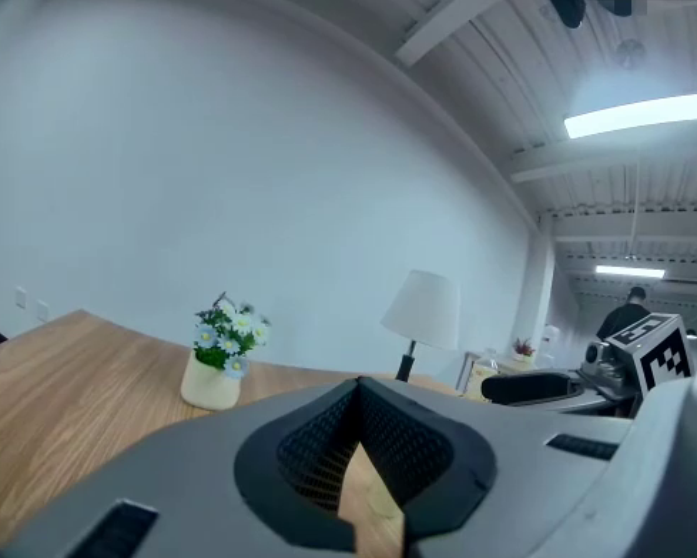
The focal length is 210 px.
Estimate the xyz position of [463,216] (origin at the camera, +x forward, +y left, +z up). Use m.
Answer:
(1.352, -0.811, 0.436)

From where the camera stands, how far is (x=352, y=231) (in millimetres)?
1025

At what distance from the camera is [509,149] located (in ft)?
4.574

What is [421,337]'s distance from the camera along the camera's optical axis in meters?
0.399

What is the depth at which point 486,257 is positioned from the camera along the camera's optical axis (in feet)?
5.015

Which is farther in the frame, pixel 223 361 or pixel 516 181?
pixel 516 181

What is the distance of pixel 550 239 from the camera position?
1.889 meters

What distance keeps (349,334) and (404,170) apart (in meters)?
0.946

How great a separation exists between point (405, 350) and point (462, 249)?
0.796 metres

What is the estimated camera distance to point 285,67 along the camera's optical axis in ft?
2.519

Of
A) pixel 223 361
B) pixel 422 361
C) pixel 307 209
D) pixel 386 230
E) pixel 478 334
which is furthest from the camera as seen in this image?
pixel 478 334

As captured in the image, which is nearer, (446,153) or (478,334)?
(446,153)

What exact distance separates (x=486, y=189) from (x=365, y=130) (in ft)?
3.736

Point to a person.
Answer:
(632, 316)

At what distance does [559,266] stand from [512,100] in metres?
3.044

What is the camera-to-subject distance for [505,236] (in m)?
1.642

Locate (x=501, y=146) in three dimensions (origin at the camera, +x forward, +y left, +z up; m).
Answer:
(1.375, -1.285, 1.111)

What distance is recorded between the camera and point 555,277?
100.83 inches
